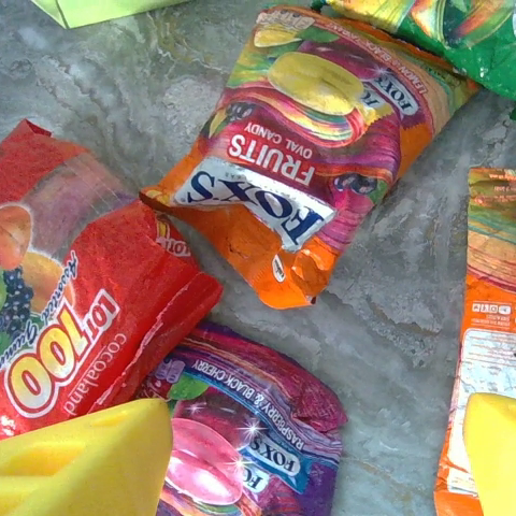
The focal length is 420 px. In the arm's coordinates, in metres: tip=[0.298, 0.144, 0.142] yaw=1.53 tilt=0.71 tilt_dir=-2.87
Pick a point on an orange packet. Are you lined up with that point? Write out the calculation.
Orange packet: pixel (329, 106)
Spot straight below the gripper: (381, 381)
Offset right in the picture ≈ -0.012 m
Offset up in the picture ≈ 0.129 m
Picture right, in the arm's axes = (cos(yaw), sin(yaw)) = (cos(1.53), sin(1.53)) = (0.041, 0.999)
Picture up, in the arm's axes = (-sin(yaw), cos(yaw)) = (-0.999, 0.041)
Move = offset right × picture right + offset up × picture up = -0.012 × (0.041, 0.999) + 0.129 × (-0.999, 0.041) = (-0.129, -0.007) m
Goal = tip + move = (0.298, 0.144) + (-0.129, -0.007) = (0.169, 0.137) m
Length of the move = √((-0.129)² + (-0.007)²) = 0.129 m
Lined up (within 0.02 m)? 0.129 ≥ 0.02, so no
